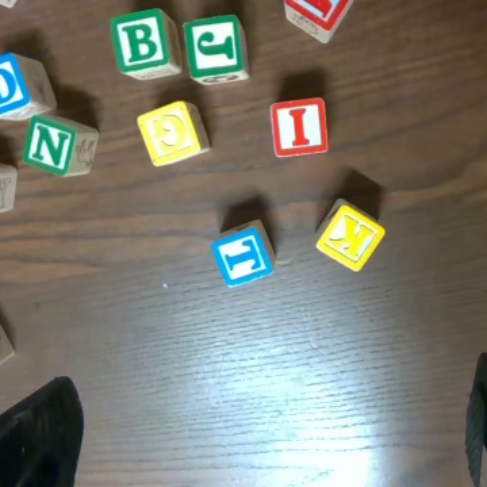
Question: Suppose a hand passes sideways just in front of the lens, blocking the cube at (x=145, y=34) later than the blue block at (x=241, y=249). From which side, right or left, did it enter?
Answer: right

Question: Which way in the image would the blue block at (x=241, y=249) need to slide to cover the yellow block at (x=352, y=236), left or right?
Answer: right

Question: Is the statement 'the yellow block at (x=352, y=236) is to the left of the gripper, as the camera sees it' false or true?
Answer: false

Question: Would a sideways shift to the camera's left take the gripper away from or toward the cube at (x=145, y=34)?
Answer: toward

